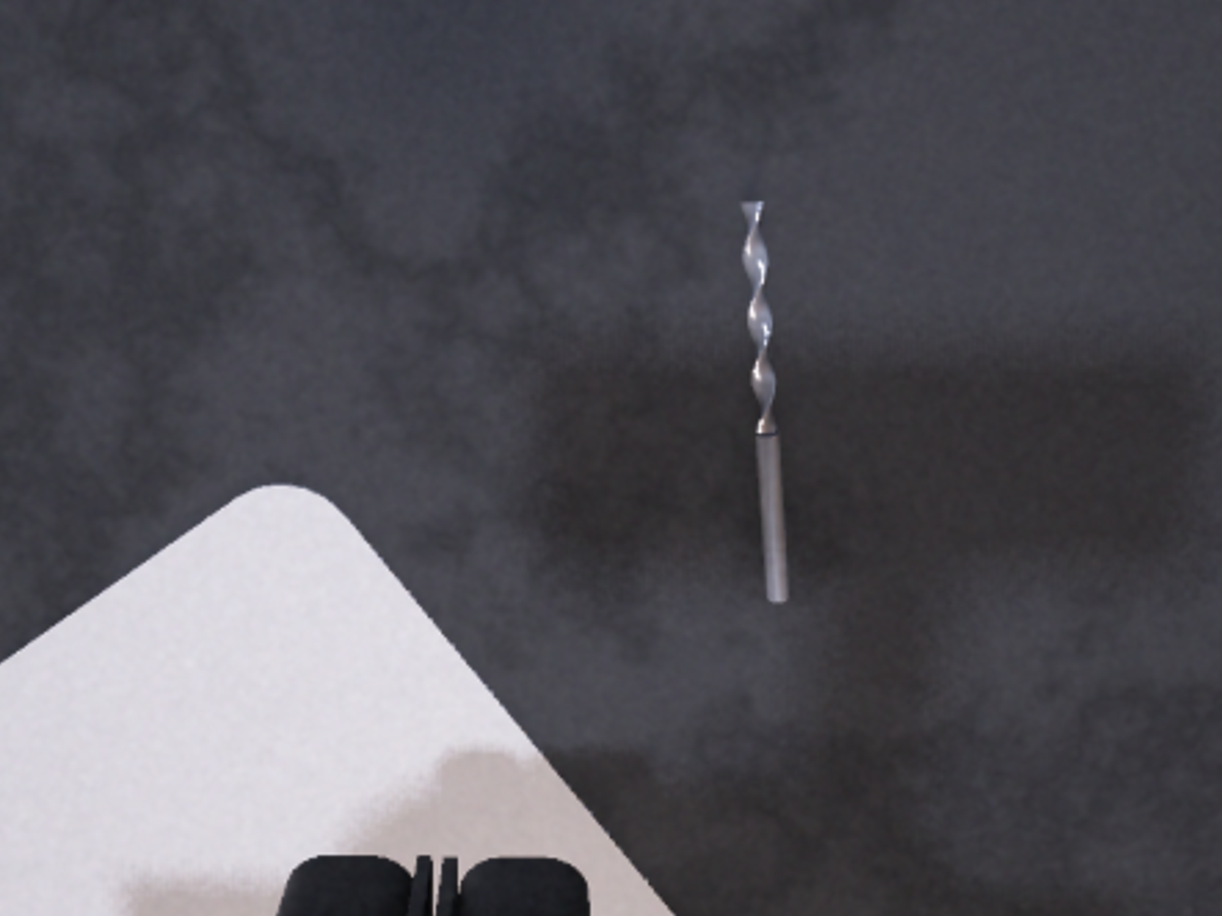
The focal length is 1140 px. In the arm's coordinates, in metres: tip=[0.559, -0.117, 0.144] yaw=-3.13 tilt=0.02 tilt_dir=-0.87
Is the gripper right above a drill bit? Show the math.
Drill bit: at (768, 423)
Going straight down, the gripper lands at: (479, 638)
Error right in the image ≈ 0.039 m
Error up in the image ≈ 0.035 m
Image right, in the arm's axes = (cos(yaw), sin(yaw)) = (cos(-3.13), sin(-3.13)) = (-1.000, -0.012)
Image up, in the arm's axes = (-sin(yaw), cos(yaw)) = (0.012, -1.000)
Move = error right × image right + error up × image up = 0.039 × (-1.000, -0.012) + 0.035 × (0.012, -1.000) = (-0.039, -0.035) m
Target = tip + move = (0.559, -0.117) + (-0.039, -0.035) = (0.520, -0.152) m
Length of the move = √((-0.039)² + (-0.035)²) = 0.052 m
Lined up (within 0.02 m)? 0.052 ≥ 0.02, so no
